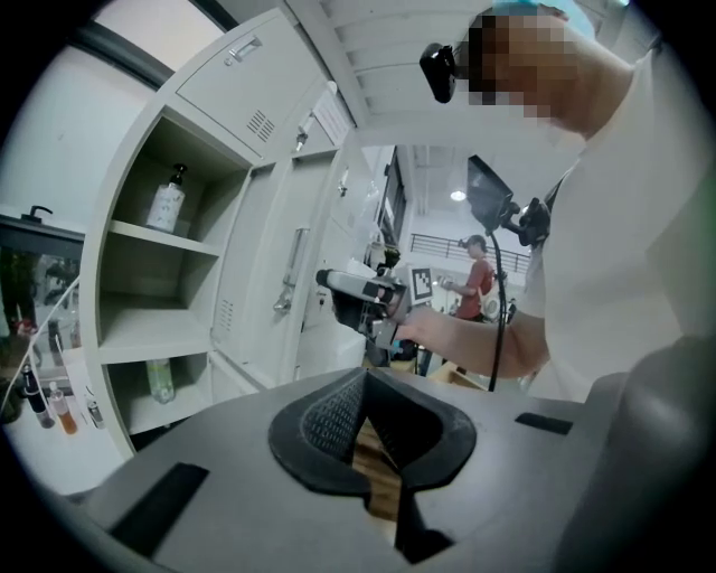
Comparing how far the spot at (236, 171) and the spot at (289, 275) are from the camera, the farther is the spot at (236, 171).
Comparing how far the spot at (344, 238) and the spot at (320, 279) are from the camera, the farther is the spot at (344, 238).
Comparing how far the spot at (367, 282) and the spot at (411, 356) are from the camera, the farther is the spot at (411, 356).
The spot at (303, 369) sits 69 centimeters from the camera.
